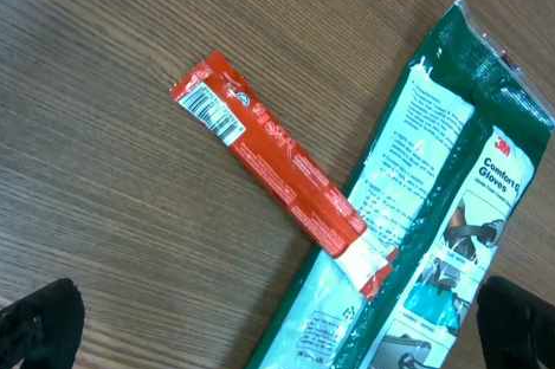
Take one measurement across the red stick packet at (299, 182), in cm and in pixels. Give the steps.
True size ~ 16.1 cm
Edges: (191, 70), (388, 273)
Size in the image = sqrt((388 - 191)**2 + (273 - 70)**2) = 283 px
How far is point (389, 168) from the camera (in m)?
0.226
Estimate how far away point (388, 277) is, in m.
0.233
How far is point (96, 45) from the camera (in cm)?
17.5
